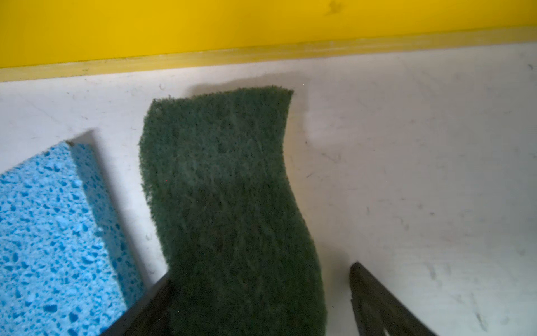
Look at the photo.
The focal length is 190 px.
The separation between the fingertips and the dark-green wavy sponge near 226,189 measures 4.8 centimeters.
